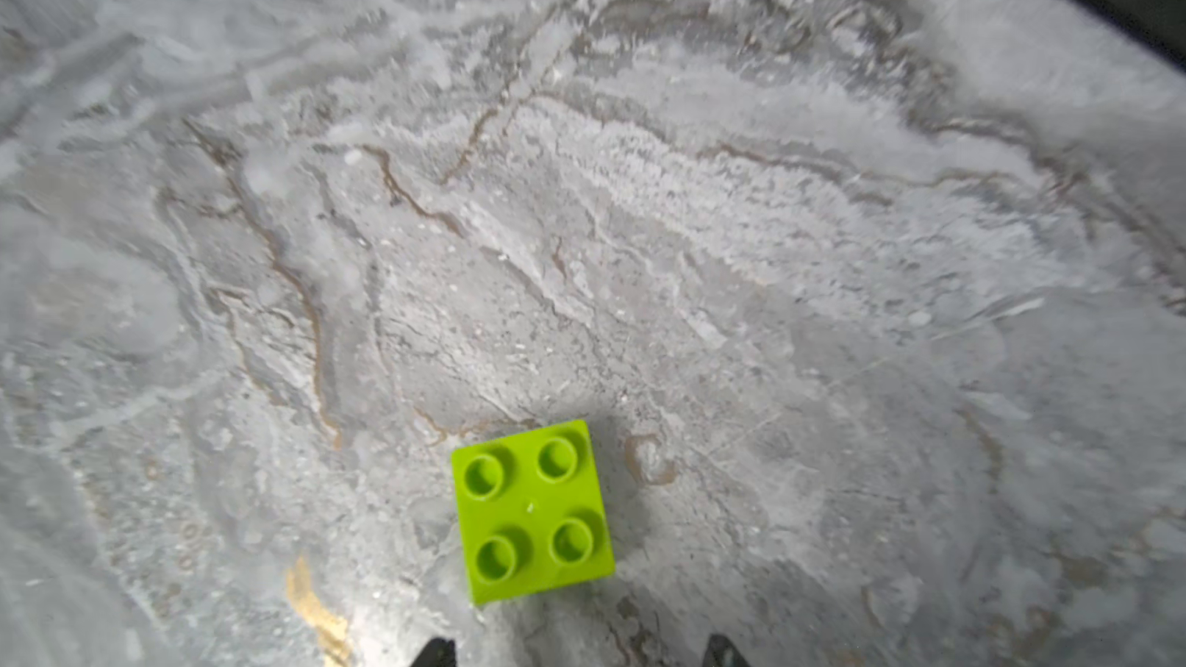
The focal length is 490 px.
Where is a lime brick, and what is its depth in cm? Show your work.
Position in the image: (531, 513)
Endpoints: (459, 526), (601, 497)
Size in pixels = sqrt((601 - 459)^2 + (526 - 497)^2) = 145 px
Physical size ≈ 3.0 cm
Distance = focal length * physical size / size in pixels = 490 * 3.0 / 145 = 10.1 cm
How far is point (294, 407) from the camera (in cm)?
13.3
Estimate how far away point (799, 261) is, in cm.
13.2
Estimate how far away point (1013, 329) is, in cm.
12.4
